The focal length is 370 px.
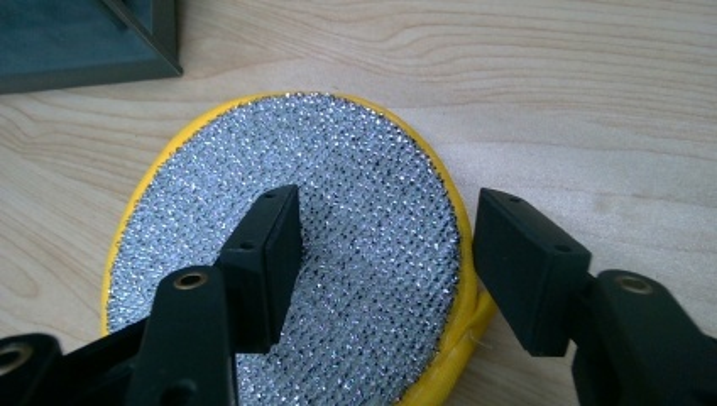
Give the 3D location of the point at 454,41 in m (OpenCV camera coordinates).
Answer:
(0.038, -0.064, 0.147)

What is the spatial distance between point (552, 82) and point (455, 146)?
42 mm

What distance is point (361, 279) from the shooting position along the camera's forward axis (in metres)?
0.102

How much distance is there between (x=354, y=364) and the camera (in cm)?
9.5

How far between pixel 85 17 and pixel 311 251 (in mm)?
162

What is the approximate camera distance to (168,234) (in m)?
0.116

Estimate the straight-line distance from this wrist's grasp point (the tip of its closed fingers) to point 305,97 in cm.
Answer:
4.9

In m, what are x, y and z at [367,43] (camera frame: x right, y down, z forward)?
(0.004, -0.067, 0.155)

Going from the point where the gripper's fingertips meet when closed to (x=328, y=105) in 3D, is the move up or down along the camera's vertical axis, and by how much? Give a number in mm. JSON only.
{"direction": "up", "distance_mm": 38}

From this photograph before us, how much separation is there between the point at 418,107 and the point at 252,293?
101mm

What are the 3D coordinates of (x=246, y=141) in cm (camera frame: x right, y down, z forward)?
(-3.7, -2.0, 12.0)

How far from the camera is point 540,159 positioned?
0.415 ft

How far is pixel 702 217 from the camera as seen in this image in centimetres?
11.2

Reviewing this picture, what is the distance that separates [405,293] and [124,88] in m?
0.166

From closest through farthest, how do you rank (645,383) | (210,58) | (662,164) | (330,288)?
(645,383)
(330,288)
(662,164)
(210,58)

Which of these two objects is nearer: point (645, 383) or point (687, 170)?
point (645, 383)

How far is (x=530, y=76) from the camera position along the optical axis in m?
0.136

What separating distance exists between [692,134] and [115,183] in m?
0.219

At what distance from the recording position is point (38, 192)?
168 mm

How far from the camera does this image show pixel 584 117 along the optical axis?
12.7 centimetres

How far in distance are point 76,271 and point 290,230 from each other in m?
0.125

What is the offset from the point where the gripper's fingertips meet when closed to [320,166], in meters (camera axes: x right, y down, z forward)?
(-0.020, -0.018, 0.001)

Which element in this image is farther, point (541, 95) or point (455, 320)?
point (541, 95)

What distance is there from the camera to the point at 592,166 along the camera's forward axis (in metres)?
0.122

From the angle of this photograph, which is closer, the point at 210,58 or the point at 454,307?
the point at 454,307

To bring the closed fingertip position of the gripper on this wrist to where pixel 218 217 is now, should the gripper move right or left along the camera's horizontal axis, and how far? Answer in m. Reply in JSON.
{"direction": "left", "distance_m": 0.051}

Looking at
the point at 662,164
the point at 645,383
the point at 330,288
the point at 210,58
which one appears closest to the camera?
the point at 645,383
